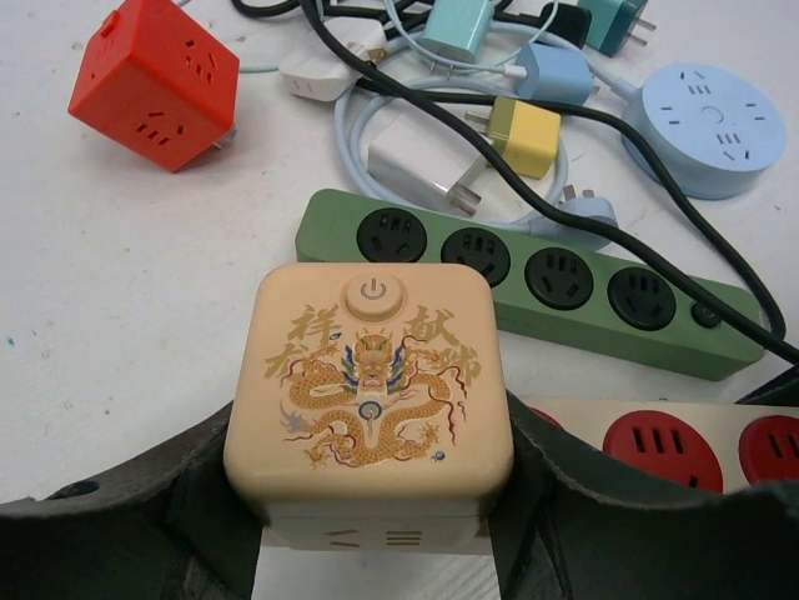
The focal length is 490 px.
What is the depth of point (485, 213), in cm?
30.2
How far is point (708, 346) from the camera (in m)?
0.244
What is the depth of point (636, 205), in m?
0.318
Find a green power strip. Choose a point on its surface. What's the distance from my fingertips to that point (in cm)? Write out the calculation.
Where the fingertips would meet: at (380, 384), depth ~ 14.8 cm
Green power strip: at (700, 346), depth ~ 24.4 cm
Forward = object depth - fingertip depth = 24.4 - 14.8 = 9.6 cm
Right of the fingertips ~ 15.7 cm
Down from the fingertips ~ -0.3 cm
Straight-line distance = sqrt(forward**2 + right**2 + down**2) = sqrt(9.6**2 + 15.7**2 + (-0.3)**2) = 18.4 cm
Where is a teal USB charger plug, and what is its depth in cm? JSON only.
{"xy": [456, 28], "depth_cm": 32.9}
